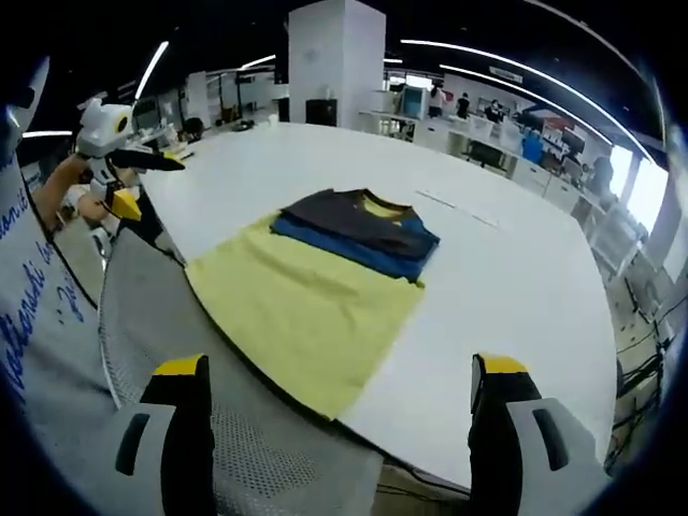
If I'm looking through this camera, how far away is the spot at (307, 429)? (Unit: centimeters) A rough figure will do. 19 cm
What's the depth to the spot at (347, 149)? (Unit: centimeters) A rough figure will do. 91 cm
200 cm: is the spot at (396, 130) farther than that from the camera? Yes
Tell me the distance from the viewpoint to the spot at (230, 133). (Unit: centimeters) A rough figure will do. 138 cm
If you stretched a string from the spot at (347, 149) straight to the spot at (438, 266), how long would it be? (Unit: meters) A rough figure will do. 0.72 m
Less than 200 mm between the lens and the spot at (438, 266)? No
